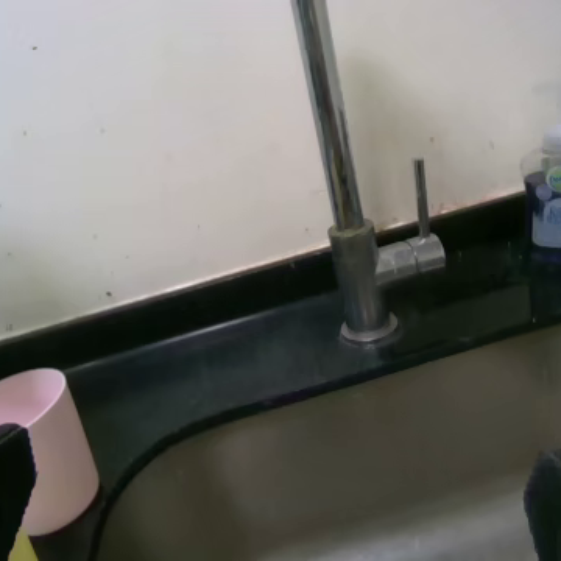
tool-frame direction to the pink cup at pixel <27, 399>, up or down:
down
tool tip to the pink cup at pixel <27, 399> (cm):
29.7
